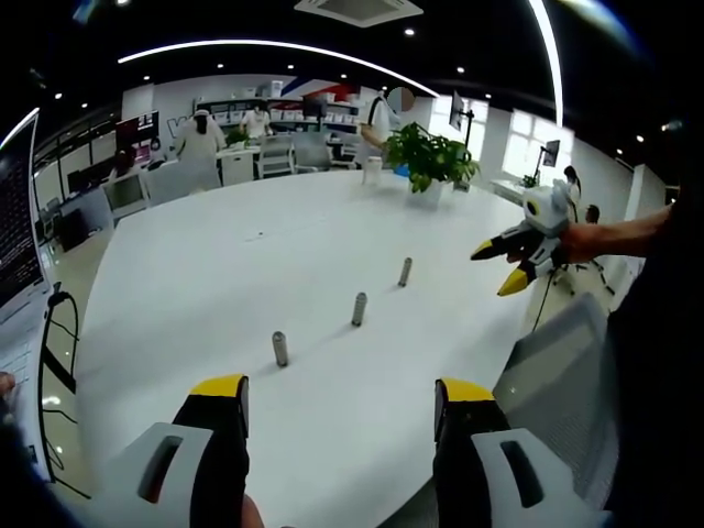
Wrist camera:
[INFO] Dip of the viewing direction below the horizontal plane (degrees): 32
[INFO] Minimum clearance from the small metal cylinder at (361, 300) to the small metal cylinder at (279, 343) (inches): 4.3
